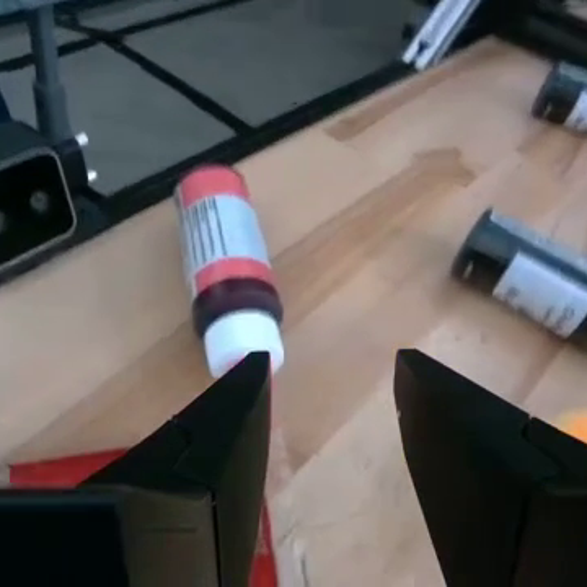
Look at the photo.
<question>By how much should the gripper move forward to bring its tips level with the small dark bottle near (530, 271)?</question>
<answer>0.118m</answer>
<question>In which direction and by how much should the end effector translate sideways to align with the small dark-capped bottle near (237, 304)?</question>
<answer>0.031m to the left</answer>
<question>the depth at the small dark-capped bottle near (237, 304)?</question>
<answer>0.189m</answer>
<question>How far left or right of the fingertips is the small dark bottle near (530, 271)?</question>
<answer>0.089m to the right</answer>
